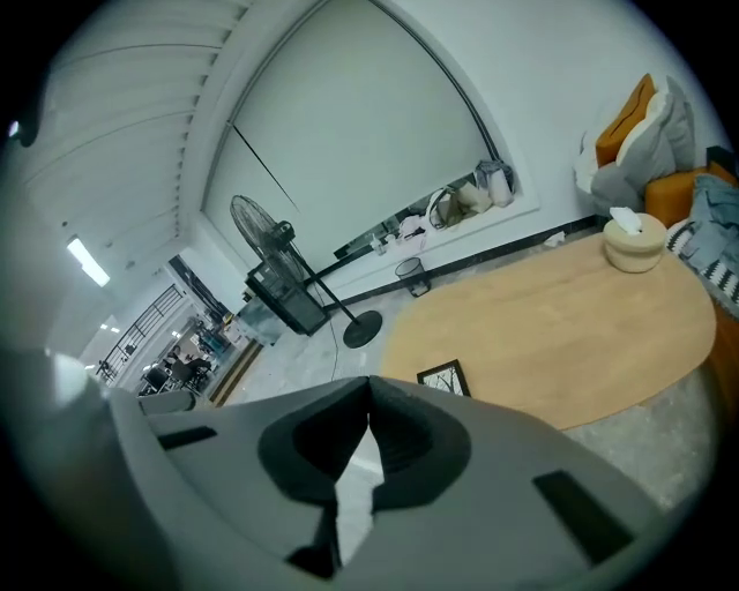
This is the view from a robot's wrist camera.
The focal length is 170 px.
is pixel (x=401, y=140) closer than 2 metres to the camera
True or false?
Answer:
true
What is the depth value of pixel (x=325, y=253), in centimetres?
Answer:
Around 183.7 centimetres.
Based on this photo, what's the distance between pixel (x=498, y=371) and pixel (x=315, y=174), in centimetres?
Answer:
Straight line: 173.9 centimetres.
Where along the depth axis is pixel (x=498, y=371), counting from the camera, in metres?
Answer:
0.298 metres or so.
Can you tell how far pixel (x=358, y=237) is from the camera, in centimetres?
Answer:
160.4 centimetres, roughly.
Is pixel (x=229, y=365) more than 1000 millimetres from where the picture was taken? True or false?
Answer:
true
